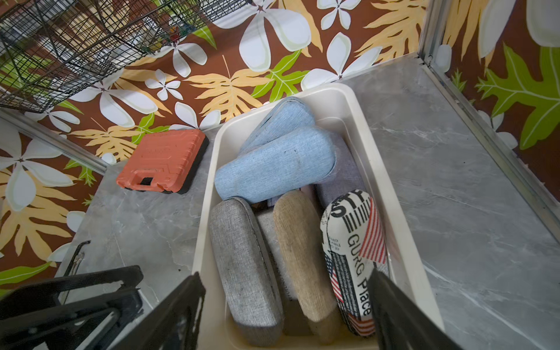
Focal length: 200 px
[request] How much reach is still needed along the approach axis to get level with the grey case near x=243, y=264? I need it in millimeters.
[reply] 92
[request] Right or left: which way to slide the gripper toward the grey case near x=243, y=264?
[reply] left
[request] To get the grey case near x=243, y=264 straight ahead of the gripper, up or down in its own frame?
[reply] down
